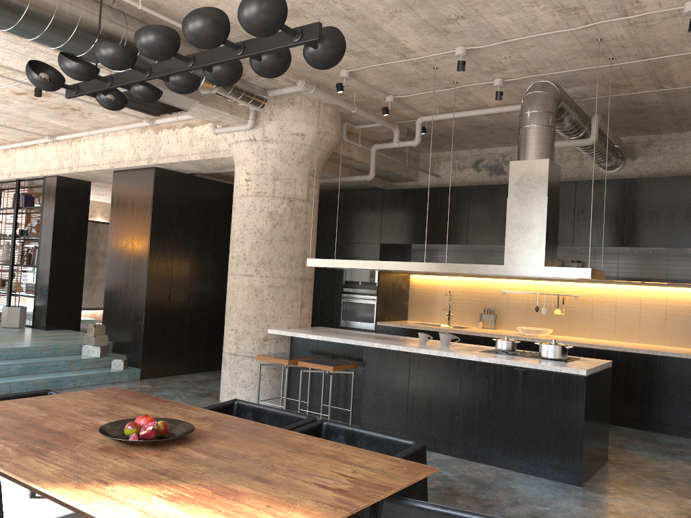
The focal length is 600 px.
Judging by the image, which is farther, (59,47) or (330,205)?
(330,205)

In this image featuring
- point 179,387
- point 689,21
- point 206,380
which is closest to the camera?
point 689,21

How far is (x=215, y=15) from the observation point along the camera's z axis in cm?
237

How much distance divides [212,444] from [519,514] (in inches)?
97.7

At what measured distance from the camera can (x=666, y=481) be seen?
16.9 feet

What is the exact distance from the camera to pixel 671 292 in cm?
789

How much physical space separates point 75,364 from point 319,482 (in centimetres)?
663

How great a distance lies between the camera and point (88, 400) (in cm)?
355

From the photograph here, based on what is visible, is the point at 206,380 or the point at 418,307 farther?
the point at 418,307

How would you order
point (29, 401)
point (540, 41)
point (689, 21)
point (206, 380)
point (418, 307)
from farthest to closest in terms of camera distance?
point (418, 307)
point (206, 380)
point (540, 41)
point (689, 21)
point (29, 401)

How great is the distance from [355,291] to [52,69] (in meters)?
6.73

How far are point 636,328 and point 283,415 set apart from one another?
6.18 metres

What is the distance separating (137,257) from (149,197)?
0.88m

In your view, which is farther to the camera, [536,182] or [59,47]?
[536,182]

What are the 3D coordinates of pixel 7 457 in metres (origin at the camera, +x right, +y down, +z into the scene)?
(-1.38, 0.81, 2.44)

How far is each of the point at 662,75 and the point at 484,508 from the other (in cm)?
455

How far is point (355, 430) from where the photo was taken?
337cm

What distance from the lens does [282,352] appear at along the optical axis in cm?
707

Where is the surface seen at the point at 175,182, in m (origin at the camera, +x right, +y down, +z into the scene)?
(-2.50, -1.13, 8.81)

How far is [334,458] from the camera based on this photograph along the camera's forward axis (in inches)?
106

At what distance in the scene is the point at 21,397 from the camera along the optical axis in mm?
3746

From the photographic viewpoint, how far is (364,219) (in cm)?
954

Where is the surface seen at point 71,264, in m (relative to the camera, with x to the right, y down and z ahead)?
(-4.65, 0.09, 10.15)
